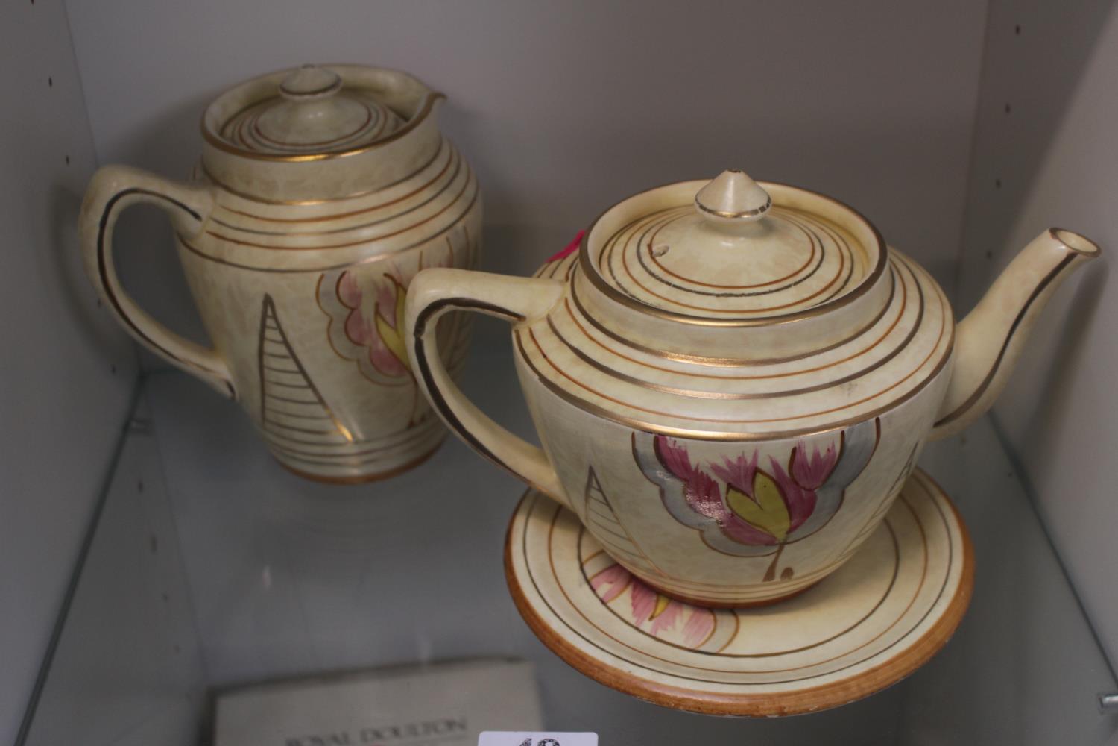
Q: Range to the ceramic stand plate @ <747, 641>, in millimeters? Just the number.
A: 638
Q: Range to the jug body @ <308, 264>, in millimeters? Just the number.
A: 677
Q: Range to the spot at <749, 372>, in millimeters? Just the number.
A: 573
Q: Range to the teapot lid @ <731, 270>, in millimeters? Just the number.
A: 596
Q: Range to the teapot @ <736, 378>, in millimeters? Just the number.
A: 572
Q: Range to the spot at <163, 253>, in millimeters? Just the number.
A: 807
